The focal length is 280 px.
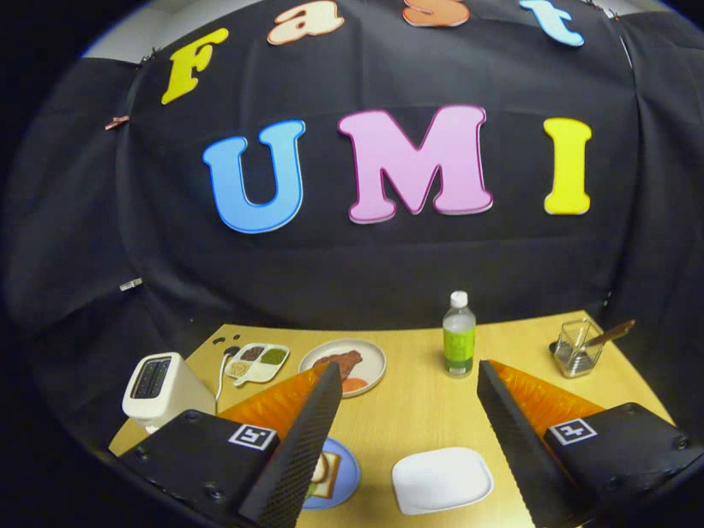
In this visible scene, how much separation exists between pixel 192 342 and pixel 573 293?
4.459ft

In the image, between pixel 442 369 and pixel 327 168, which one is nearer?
pixel 442 369

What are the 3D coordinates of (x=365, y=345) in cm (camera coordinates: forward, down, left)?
(63.6, 22.0, -2.6)

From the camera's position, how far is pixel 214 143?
68.4 cm

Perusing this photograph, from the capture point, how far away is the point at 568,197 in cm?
54.5

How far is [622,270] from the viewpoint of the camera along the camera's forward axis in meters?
0.556

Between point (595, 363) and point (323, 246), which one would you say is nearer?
point (595, 363)

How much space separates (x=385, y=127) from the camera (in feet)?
1.913

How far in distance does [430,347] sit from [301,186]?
0.546 metres

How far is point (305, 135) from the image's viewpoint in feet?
2.065

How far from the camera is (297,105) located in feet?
1.986

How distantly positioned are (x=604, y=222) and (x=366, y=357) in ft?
2.508

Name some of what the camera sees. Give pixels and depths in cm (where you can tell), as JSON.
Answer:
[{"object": "wooden worktop", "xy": [412, 418], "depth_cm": 41.1}, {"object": "glass holder", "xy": [577, 348]}, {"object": "white tray", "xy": [442, 480]}, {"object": "green bottle", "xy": [459, 337], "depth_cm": 44.8}, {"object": "divided tray", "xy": [256, 363], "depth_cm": 62.3}, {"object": "white toaster", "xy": [159, 389]}]

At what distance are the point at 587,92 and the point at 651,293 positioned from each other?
2.274 feet

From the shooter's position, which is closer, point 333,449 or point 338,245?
point 333,449

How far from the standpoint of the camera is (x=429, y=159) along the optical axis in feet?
1.938

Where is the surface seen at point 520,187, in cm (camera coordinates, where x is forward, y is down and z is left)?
(56.7, -21.7, -40.0)

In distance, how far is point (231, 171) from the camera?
702mm
